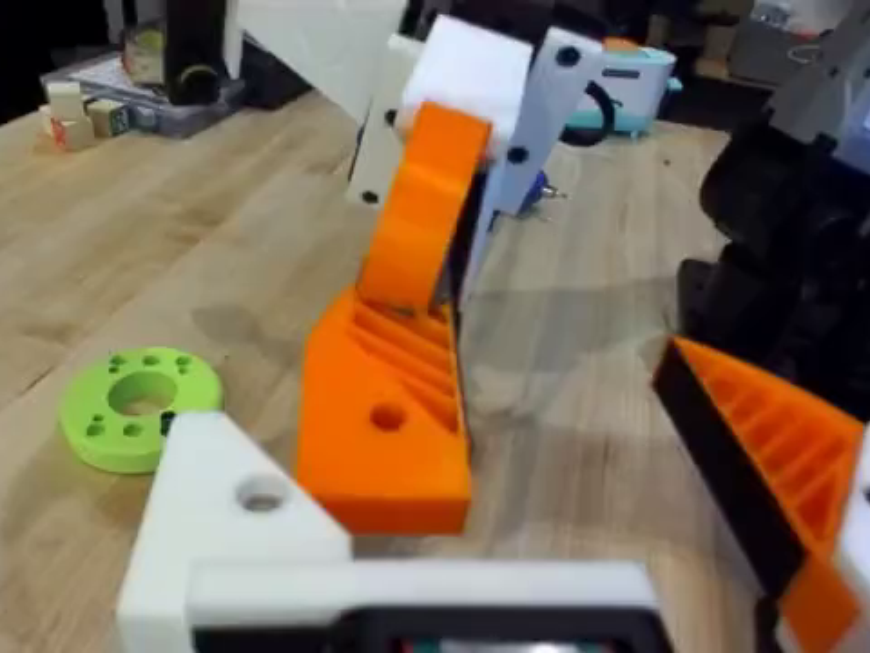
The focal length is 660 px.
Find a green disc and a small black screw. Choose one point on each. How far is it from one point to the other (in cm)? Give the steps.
Green disc: at (151, 383), depth ≈ 39.3 cm
Small black screw: at (566, 55), depth ≈ 21.7 cm
Difference across the image ≈ 22.5 cm
Depth difference = 39.3 - 21.7 = 17.6 cm
Total distance = √(difference across the image² + depth difference²) = √(22.5² + 17.6²) = 28.6 cm
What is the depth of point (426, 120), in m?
0.174
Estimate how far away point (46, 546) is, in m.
0.315
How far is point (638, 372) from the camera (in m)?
0.451
